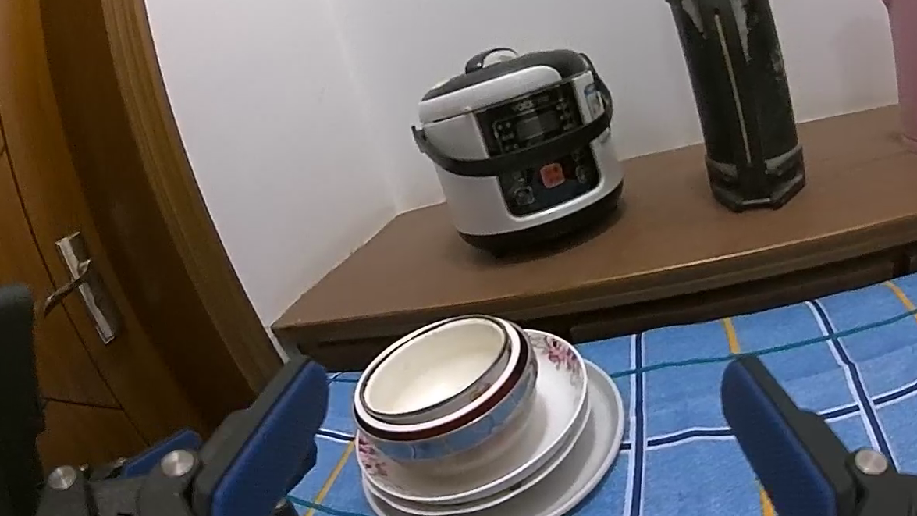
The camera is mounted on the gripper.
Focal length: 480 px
### Is the rice cooker at (516,140) narrower than a width of 4.5 in?
no

### To get to the rice cooker at (516,140), does the plain white plate at (594,453) need to travel up or down in the frame?
up

### To reach where the plain white plate at (594,453) sits, must the rice cooker at (516,140) move closer to the camera or farther from the camera?
closer

